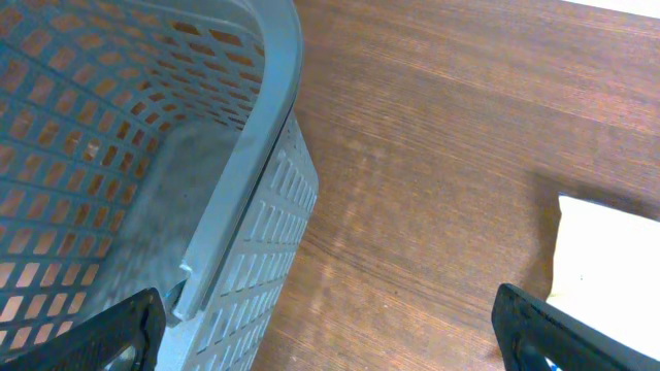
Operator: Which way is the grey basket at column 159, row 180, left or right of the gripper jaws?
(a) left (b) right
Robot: (a) left
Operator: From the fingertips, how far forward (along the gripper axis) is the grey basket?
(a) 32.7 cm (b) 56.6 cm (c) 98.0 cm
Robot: (a) 32.7 cm
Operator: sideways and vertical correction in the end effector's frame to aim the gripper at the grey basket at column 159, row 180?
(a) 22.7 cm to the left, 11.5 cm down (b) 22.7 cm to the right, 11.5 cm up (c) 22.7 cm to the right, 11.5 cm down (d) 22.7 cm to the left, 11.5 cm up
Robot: (a) 22.7 cm to the left, 11.5 cm down
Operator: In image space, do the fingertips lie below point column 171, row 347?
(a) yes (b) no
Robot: (b) no
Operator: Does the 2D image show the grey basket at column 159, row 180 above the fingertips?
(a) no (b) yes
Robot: (b) yes
